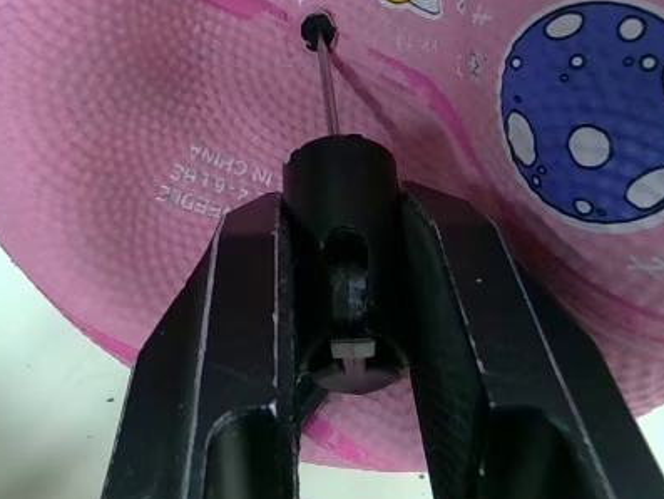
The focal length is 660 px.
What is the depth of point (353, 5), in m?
0.12
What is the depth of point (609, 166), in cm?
7.2
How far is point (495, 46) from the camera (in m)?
0.08
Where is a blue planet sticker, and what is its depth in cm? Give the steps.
Pixel: (611, 111)
Opposite edges: (610, 0), (610, 225)
Span in pixels = 225 - 0 = 225 px
True span ≈ 2.5 cm
Distance = focal length × true span / span in pixels = 660 × 2.5 / 225 = 7.3 cm
